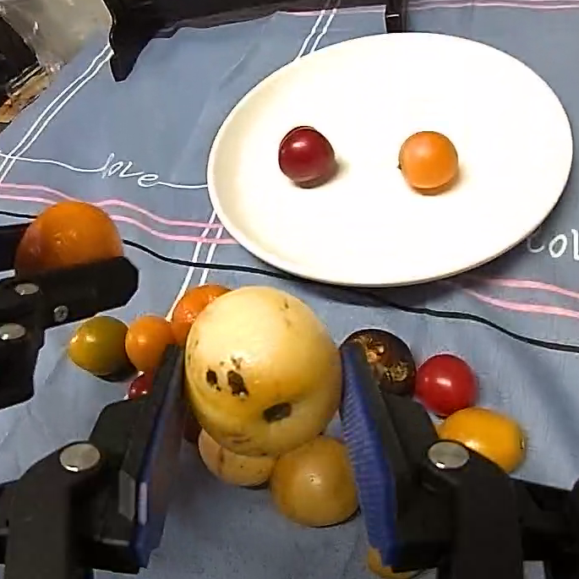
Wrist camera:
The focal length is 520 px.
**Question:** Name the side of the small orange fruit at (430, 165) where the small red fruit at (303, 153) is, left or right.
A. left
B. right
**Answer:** A

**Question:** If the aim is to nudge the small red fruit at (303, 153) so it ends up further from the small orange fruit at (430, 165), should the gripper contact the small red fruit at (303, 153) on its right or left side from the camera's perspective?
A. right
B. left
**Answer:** A

